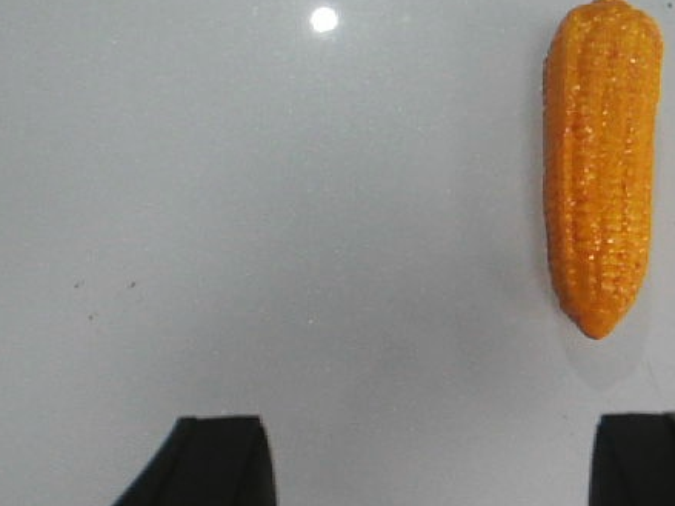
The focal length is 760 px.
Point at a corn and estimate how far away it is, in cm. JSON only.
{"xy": [608, 48], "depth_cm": 29.8}
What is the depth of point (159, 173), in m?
0.333
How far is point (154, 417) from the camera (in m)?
0.309
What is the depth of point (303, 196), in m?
0.330
